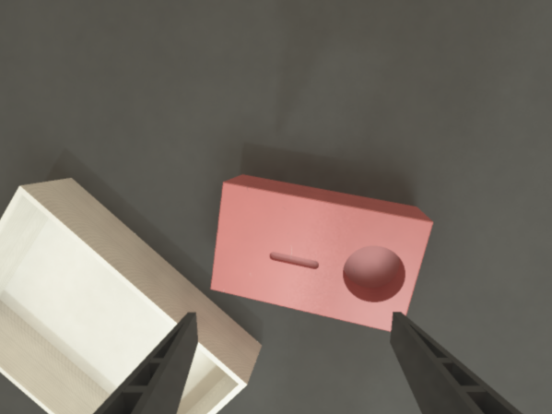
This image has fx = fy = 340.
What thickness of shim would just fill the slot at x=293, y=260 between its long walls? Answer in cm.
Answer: 0.5
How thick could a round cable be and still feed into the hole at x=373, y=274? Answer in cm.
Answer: 3.2
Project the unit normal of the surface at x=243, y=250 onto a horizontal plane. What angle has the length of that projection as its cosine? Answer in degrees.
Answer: 90
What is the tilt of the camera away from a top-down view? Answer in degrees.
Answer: 15
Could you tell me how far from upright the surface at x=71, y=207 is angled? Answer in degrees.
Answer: 0
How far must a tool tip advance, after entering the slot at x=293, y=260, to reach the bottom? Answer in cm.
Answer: 0.3
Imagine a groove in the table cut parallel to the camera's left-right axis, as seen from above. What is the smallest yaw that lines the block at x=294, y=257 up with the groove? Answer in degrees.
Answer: 9
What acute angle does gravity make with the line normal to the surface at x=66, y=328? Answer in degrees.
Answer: 0
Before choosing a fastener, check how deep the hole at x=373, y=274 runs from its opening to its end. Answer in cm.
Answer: 1.9
